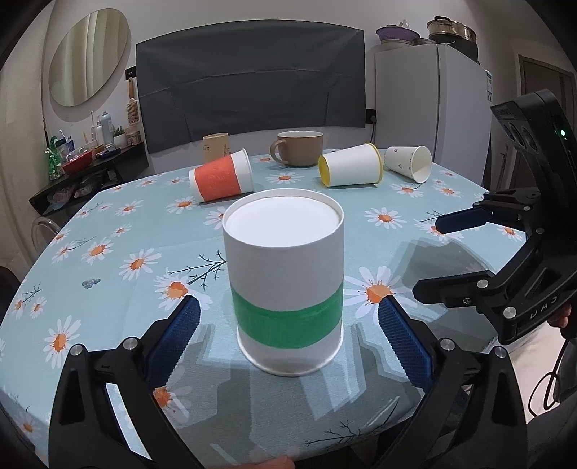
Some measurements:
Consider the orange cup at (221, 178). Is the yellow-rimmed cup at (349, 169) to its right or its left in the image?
right
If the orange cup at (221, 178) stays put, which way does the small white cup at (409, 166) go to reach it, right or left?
left
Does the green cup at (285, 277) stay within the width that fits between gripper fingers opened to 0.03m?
no
